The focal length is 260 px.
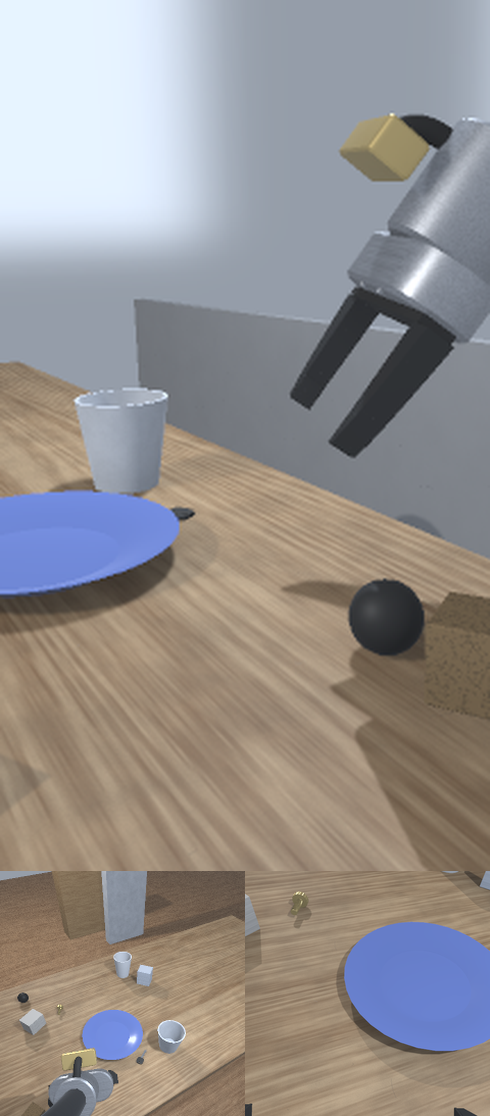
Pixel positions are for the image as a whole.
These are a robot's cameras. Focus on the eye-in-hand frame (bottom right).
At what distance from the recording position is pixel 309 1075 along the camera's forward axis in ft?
0.841

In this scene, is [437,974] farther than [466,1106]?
Yes

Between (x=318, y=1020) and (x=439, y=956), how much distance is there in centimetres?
18.5

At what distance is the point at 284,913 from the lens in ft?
1.339

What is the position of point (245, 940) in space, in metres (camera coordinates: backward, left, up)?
(-0.367, 0.167, 0.072)

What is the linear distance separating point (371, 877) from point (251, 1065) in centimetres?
38.5

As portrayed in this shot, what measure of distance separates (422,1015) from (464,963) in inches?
4.25

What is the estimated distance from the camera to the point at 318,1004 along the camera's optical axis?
30.8cm

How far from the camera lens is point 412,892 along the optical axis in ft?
1.521

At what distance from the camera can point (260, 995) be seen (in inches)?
12.28

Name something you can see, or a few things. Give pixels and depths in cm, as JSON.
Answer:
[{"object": "plate", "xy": [428, 986], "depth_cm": 32.7}, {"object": "bolt", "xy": [299, 902], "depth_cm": 40.1}]

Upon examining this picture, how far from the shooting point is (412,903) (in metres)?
0.442

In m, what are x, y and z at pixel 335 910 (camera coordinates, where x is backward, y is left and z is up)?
(-0.420, 0.050, 0.131)

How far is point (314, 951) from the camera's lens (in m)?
0.360

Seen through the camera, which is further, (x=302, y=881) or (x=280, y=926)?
(x=302, y=881)

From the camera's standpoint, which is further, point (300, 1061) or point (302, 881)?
point (302, 881)

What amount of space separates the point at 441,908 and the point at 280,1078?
0.356 metres

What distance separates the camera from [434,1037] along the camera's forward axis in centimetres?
27.1
